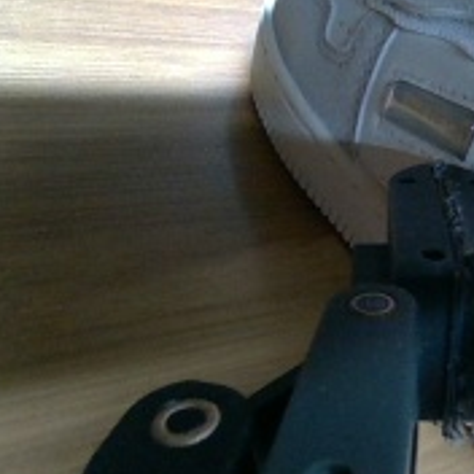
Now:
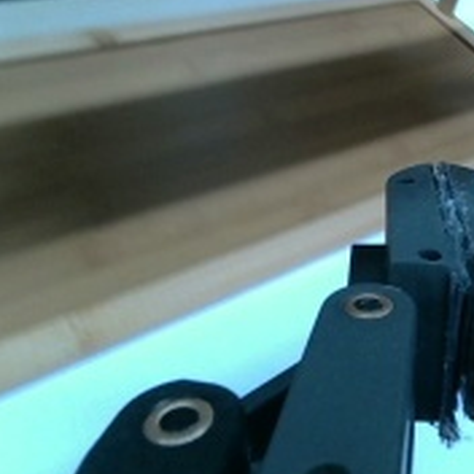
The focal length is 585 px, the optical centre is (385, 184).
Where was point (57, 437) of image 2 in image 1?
out of view
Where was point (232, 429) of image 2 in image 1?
on the gripper
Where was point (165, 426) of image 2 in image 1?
on the gripper
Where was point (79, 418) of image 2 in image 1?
out of view
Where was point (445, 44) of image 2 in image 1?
out of view
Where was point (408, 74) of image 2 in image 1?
out of view
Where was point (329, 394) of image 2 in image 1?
on the gripper
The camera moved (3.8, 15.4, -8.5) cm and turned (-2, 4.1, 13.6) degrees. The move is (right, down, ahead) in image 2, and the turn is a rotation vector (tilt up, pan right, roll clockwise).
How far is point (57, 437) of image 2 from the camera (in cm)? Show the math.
Same point in image 1: out of view, so can't triangulate
Depth by eye ≈ 22.4 cm
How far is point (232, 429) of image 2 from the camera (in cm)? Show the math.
Same point in image 1: it moves with the camera, so can't triangulate
Depth by eye ≈ 5.6 cm
